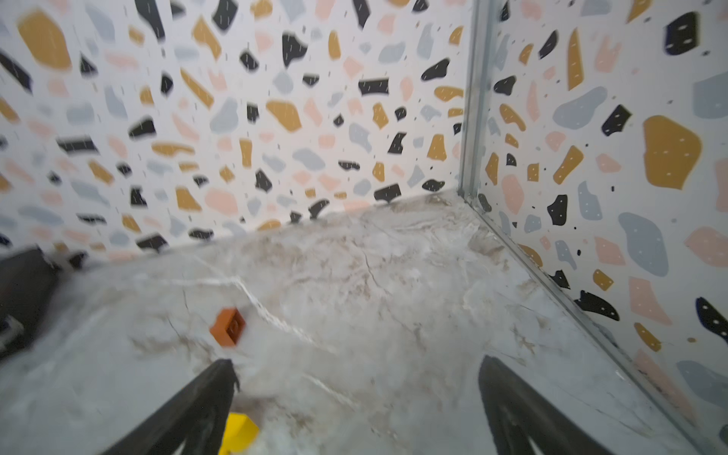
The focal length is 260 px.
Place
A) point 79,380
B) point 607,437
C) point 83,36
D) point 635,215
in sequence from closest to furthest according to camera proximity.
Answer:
point 607,437 → point 635,215 → point 79,380 → point 83,36

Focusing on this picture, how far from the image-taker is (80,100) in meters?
0.391

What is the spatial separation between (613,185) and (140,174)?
0.689 m

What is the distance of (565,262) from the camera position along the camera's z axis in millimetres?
347

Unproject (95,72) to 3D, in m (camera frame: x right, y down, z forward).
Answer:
(-0.391, -0.213, 0.377)

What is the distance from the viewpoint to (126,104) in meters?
0.402

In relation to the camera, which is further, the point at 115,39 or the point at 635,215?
the point at 115,39

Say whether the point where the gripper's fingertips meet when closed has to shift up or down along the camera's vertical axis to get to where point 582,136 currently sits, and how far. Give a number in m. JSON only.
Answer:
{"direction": "up", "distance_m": 0.148}

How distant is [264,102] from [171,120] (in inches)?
6.07

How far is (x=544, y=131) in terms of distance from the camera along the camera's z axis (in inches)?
13.59

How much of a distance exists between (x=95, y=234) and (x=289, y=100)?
1.497 feet

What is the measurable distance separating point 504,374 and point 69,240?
0.737 meters

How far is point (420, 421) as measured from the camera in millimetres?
228

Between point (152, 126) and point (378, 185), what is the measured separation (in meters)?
0.406

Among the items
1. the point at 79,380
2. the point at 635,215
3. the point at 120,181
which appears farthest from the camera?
the point at 120,181

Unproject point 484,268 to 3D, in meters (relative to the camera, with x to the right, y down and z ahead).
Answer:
(0.173, 0.055, 0.349)

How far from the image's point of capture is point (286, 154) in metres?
0.475

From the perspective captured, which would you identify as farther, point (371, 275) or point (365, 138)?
point (365, 138)

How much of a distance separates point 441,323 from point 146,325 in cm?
41.3

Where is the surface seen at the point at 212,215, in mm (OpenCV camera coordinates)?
(-296, -20, 514)

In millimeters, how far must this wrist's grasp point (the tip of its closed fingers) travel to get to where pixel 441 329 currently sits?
225

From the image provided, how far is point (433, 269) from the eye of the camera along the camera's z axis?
0.363 meters

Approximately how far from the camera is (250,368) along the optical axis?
11.55 inches

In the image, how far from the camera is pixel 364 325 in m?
0.312

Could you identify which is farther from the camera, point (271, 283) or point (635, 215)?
point (271, 283)

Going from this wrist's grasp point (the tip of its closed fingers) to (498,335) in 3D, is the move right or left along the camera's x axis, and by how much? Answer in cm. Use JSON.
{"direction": "right", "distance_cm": 15.1}

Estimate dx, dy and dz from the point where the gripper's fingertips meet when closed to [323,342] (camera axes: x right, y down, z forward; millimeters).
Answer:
(-42, 79, 207)
